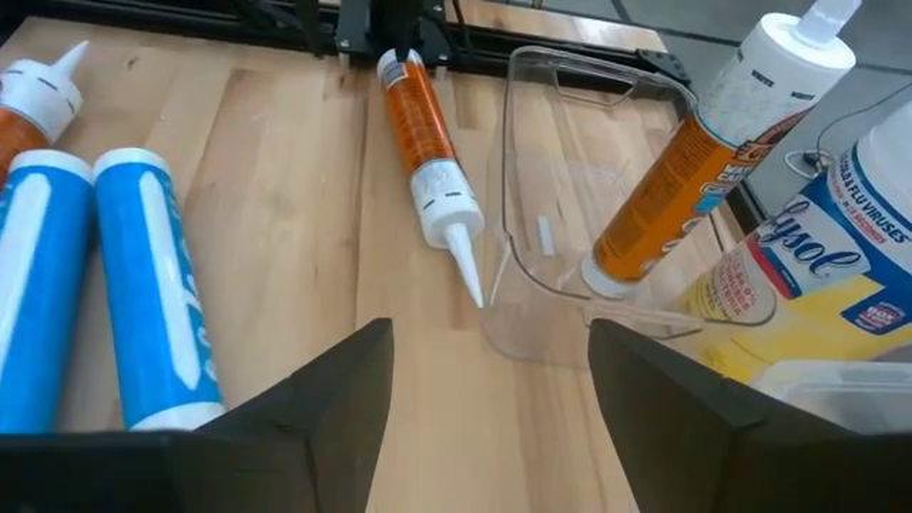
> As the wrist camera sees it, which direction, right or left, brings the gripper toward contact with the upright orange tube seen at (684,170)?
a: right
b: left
a
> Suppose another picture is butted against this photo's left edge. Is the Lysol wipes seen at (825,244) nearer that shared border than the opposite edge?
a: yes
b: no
b
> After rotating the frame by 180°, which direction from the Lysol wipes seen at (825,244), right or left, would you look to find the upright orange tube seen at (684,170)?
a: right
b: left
a
